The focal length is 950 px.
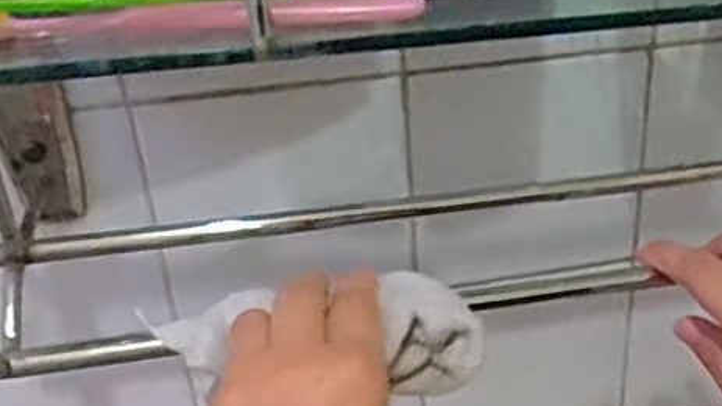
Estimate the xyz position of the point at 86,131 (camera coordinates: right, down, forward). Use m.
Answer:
(-0.151, -0.039, 0.547)

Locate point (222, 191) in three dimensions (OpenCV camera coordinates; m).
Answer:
(-0.082, -0.007, 0.580)

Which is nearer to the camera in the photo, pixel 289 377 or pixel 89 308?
pixel 289 377

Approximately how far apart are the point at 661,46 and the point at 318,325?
12.18 inches

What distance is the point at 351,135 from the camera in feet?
1.901

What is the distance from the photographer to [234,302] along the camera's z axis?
1.415ft

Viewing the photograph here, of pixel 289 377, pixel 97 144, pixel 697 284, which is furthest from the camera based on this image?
pixel 97 144

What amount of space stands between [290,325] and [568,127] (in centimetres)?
26.5

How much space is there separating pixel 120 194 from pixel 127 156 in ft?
0.075

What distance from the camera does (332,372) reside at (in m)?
0.364

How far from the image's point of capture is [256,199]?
586 millimetres

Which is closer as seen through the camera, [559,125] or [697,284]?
[697,284]

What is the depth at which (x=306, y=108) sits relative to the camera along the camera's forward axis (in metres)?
0.570

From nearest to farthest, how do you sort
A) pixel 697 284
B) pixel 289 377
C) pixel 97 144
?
pixel 289 377
pixel 697 284
pixel 97 144

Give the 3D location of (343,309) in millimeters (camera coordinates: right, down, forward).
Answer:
(-7, 45, 400)

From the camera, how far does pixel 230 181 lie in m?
0.580

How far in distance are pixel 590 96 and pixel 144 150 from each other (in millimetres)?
270

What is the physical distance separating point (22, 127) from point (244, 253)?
146 mm

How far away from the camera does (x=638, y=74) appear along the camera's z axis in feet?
1.914

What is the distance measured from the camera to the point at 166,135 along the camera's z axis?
0.560 meters

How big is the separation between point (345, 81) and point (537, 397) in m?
0.300

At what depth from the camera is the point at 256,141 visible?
0.574 metres
